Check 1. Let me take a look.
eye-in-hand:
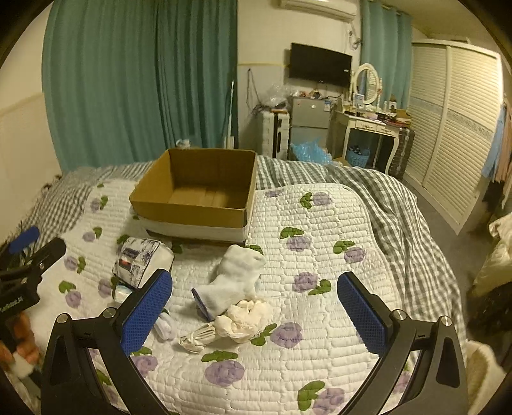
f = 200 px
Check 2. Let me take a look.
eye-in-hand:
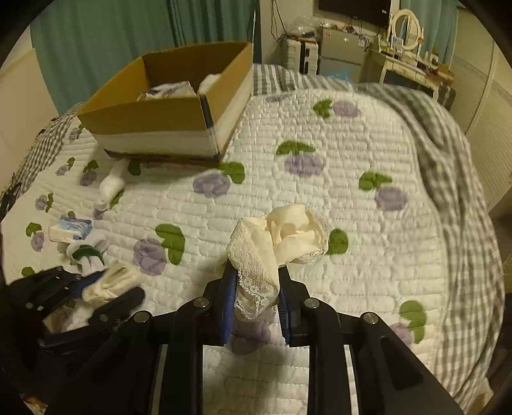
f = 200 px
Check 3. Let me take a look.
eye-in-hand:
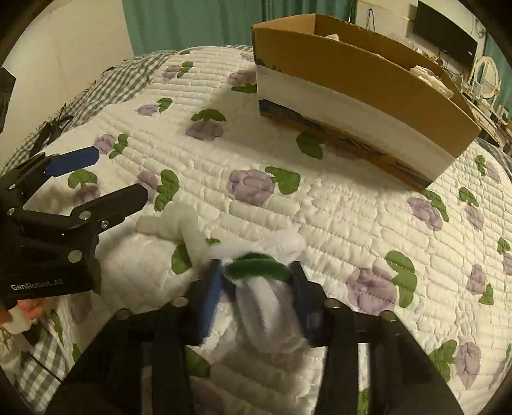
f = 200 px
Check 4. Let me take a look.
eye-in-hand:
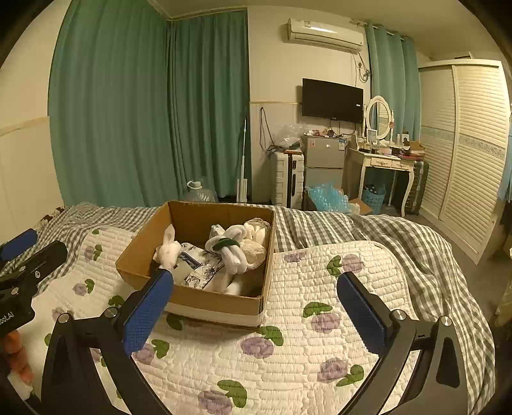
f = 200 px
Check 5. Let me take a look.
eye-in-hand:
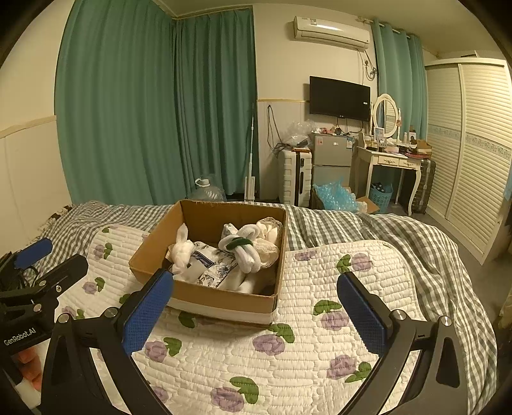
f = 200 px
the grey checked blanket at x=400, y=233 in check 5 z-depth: 13.8in
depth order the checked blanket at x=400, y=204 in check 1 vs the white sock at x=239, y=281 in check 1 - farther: The checked blanket
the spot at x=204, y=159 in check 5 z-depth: 83.8in
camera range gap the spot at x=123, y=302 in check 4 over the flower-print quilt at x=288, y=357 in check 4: 2.9in
